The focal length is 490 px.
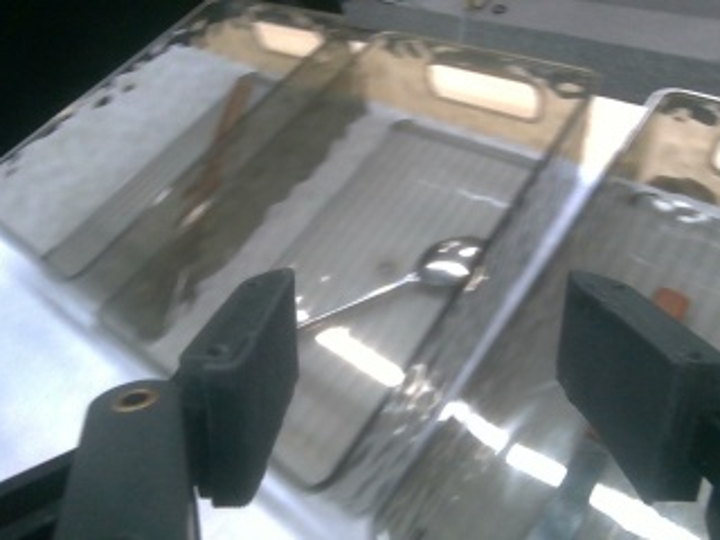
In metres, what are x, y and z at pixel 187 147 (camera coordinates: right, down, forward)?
(-0.152, -0.109, 0.440)

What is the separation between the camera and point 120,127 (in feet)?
1.348

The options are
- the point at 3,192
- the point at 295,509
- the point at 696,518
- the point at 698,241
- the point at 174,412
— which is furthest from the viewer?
the point at 3,192

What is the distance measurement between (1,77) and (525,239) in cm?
87.7

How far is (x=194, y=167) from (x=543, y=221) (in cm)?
21.2

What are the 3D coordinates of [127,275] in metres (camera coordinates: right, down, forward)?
(-0.134, 0.003, 0.288)

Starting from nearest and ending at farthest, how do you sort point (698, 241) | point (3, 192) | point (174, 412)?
point (174, 412) < point (698, 241) < point (3, 192)

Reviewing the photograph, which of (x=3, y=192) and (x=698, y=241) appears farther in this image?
(x=3, y=192)

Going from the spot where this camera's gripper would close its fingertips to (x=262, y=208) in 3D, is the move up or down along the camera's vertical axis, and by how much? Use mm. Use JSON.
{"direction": "up", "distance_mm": 46}

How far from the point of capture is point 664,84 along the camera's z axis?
1.343 m

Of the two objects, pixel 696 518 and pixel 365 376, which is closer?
pixel 696 518

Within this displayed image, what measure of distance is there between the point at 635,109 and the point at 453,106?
136 mm

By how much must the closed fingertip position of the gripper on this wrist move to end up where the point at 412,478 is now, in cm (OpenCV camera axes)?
(0.4, 6.6, 5.8)

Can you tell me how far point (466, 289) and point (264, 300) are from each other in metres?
0.142

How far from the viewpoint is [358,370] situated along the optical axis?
28.1cm

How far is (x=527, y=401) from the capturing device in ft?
0.815

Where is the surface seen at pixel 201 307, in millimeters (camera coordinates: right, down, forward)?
(-102, 24, 321)

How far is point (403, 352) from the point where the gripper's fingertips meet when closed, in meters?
0.174

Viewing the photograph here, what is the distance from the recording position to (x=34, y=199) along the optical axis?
38.0cm

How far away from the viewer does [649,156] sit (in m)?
0.284

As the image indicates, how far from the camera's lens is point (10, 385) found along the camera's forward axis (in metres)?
0.336

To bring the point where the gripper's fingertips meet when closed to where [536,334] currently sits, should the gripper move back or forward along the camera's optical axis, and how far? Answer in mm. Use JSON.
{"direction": "forward", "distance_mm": 123}

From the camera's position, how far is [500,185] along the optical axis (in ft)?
1.091

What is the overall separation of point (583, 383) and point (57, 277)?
279 millimetres

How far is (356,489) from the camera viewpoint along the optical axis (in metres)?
0.202

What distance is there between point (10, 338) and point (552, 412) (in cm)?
36.8

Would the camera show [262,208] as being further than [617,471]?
Yes
